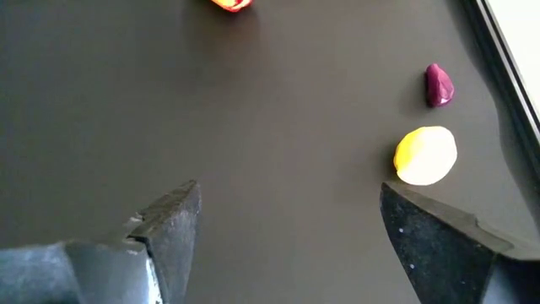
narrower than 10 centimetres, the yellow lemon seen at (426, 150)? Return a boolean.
true
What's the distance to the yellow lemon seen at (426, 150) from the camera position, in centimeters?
about 25.5 centimetres
